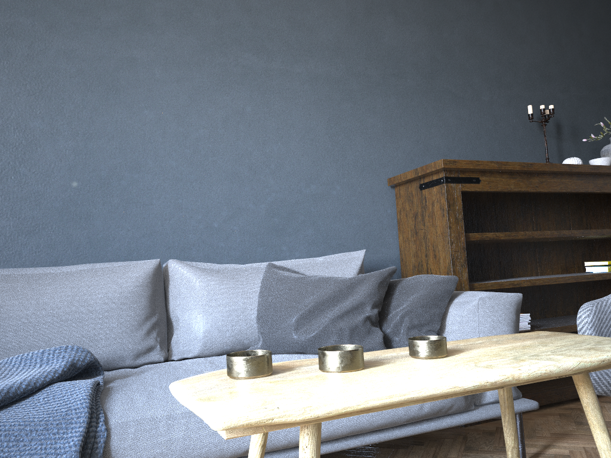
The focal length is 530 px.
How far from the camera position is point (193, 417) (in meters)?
1.36

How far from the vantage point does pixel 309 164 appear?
2.58 m

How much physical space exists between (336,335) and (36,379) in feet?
2.95

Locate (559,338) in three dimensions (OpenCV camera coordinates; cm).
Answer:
(48, 19, 100)

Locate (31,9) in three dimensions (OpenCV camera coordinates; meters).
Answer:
(-1.11, -0.93, 2.15)

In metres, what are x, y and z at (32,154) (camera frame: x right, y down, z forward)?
(-1.09, -0.33, 2.11)

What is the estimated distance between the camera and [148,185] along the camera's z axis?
7.46ft

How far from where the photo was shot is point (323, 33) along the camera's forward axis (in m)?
2.68

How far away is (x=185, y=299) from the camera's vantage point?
1.98 metres

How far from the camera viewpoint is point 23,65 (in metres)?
2.12

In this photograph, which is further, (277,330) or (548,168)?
(548,168)

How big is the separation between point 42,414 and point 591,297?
3.05 m

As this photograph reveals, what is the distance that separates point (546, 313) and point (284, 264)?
5.69ft

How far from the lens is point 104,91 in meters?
2.24

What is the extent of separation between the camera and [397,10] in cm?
288

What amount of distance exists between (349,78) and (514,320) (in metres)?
1.50

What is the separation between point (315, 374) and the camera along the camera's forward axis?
0.79 metres

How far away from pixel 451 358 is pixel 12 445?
3.17 feet

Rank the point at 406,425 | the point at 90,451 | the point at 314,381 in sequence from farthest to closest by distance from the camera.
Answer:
1. the point at 406,425
2. the point at 90,451
3. the point at 314,381

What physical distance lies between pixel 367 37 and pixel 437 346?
7.50ft

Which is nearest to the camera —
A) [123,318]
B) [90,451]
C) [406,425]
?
[90,451]

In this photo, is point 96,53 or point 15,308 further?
point 96,53

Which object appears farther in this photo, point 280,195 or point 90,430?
point 280,195
